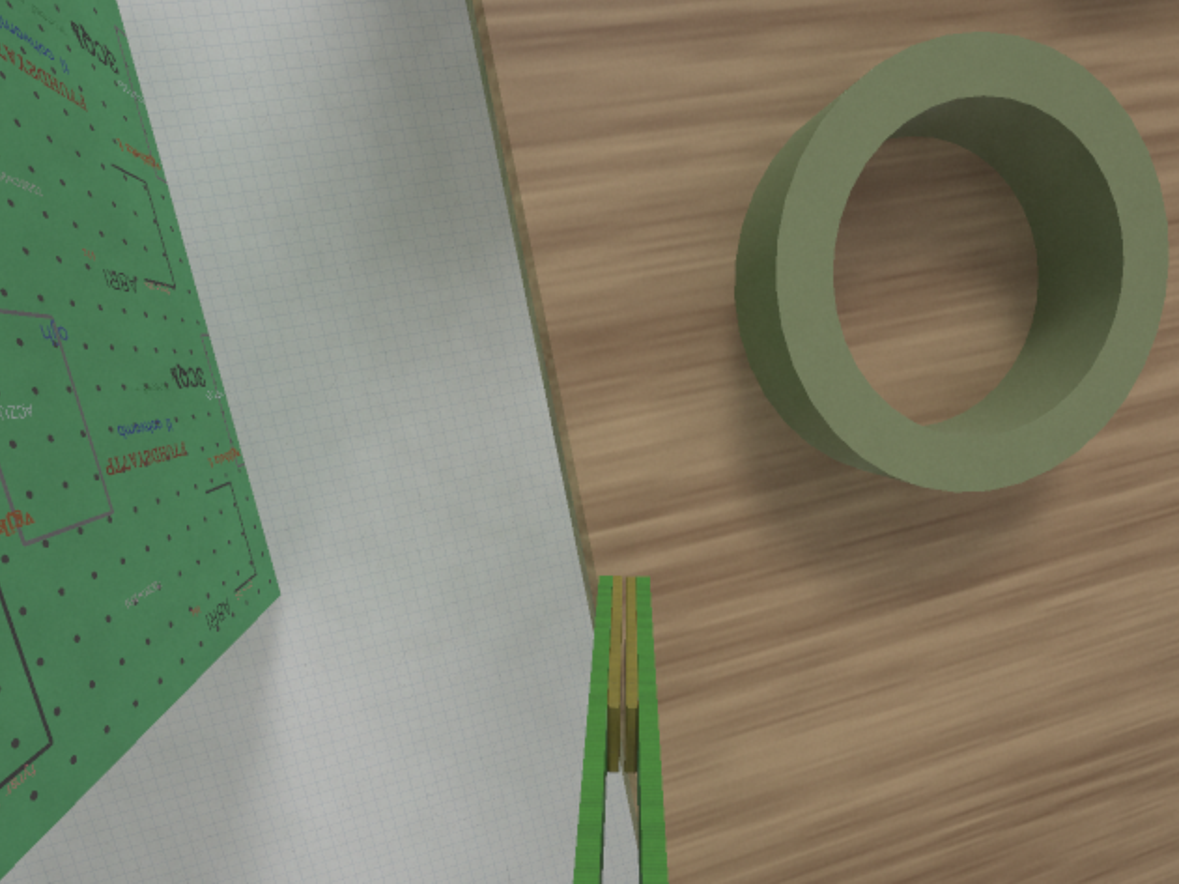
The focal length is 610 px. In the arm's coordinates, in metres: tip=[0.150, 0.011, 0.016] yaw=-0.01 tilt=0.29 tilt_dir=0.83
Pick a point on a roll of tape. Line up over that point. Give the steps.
Roll of tape: at (1073, 227)
Where the gripper would land: (610, 577)
Offset right in the picture ≈ 0.117 m
Offset up in the picture ≈ 0.090 m
Picture right, in the arm's axes = (cos(yaw), sin(yaw)) = (cos(-0.01), sin(-0.01)) = (1.000, -0.010)
Picture up, in the arm's axes = (-sin(yaw), cos(yaw)) = (0.010, 1.000)
Move = offset right * picture right + offset up * picture up = 0.117 * (1.000, -0.010) + 0.090 * (0.010, 1.000) = (0.118, 0.089) m
New position = tip + move = (0.150, 0.011) + (0.118, 0.089) = (0.268, 0.100) m
Distance to move = sqrt(0.118^2 + 0.089^2) = 0.148 m
Lined up already (within 0.02 m)? 0.148 >= 0.02, so no
